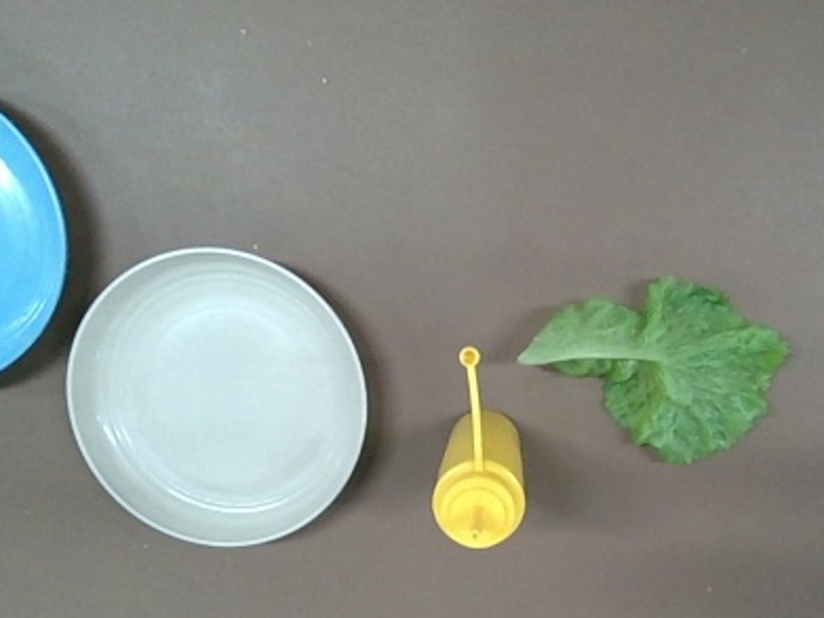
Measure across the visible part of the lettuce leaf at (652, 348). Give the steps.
Actual span ≈ 14.0 cm
Opposite edges: (585, 302), (756, 421)
Span in pixels = √((756 − 585)² + (421 − 302)²) = 208 px
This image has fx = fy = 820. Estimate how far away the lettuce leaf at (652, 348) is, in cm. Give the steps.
Distance from the camera = focal length × actual span ÷ span in pixels = 820 × 14.0 ÷ 208 = 55.2 cm
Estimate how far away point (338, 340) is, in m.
0.529
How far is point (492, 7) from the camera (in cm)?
50.7
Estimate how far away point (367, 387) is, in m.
0.551
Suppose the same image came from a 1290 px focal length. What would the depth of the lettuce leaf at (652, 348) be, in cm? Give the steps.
Distance from the camera = focal length × actual span ÷ span in pixels = 1290 × 14.0 ÷ 208 = 86.8 cm
